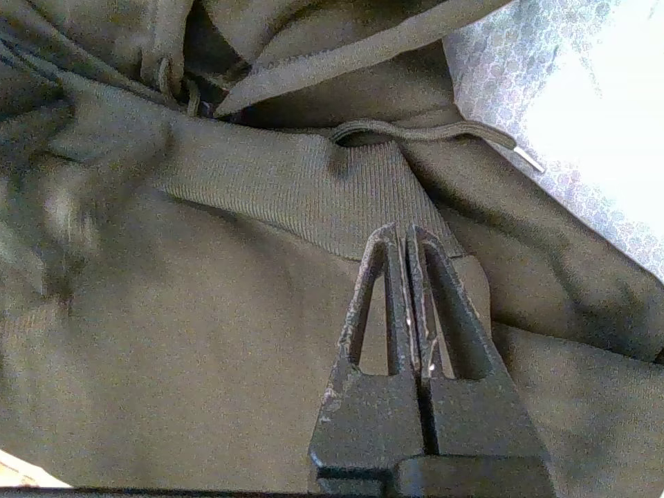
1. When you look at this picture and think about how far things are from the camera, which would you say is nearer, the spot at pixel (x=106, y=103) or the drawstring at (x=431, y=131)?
the drawstring at (x=431, y=131)
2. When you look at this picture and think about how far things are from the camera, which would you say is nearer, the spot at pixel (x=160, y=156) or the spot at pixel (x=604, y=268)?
the spot at pixel (x=604, y=268)
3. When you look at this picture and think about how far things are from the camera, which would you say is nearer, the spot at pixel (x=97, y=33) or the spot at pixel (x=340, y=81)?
the spot at pixel (x=340, y=81)
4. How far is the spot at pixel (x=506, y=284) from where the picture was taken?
approx. 222 mm
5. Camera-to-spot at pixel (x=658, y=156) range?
approx. 199 mm
